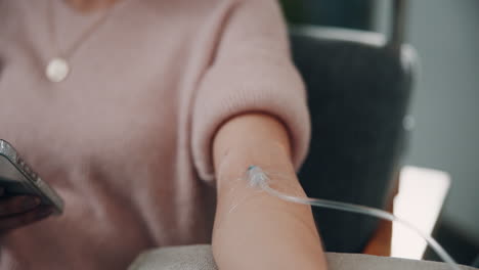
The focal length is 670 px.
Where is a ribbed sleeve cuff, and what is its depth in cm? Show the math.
Pixel: (249, 98)
Edge pixels: (192, 122), (303, 88)
Apparent size = √((303 - 192)² + (122 - 88)²) = 116 px
Physical size ≈ 13.5 cm
Depth = focal length × physical size / apparent size = 670 × 13.5 / 116 = 78.0 cm
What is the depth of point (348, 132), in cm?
97.0
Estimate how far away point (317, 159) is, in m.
0.977
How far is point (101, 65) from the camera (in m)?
0.926
